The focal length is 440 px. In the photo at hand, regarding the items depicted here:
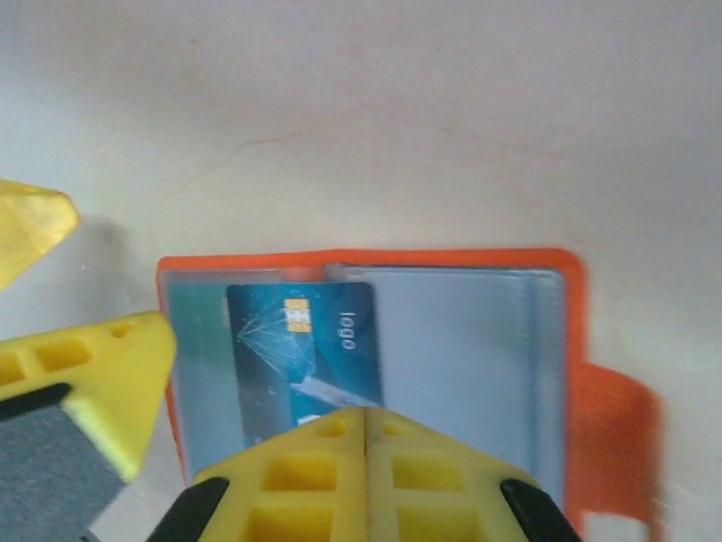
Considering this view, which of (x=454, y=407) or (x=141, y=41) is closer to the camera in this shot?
(x=454, y=407)

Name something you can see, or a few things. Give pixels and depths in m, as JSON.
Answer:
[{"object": "card", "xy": [305, 350], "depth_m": 0.157}]

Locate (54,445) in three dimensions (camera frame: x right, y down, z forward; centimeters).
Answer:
(-6.3, 3.6, 9.1)

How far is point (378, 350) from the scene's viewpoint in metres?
0.142

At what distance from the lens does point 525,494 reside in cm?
6.1

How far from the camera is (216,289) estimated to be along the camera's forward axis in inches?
6.97

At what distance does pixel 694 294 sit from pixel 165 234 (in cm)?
18.3

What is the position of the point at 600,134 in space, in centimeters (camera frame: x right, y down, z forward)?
(5.8, -3.2, 10.5)

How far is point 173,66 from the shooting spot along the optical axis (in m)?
0.171

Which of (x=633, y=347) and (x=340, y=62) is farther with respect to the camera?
(x=340, y=62)

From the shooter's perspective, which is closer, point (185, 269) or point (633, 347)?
point (633, 347)

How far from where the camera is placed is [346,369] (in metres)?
0.149

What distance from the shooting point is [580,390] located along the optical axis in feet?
0.379

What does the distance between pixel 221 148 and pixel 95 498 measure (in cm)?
11.7

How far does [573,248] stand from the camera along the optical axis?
0.366ft

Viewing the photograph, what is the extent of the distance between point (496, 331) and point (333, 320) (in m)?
0.054

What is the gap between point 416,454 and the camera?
72 millimetres

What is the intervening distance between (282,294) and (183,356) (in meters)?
0.068
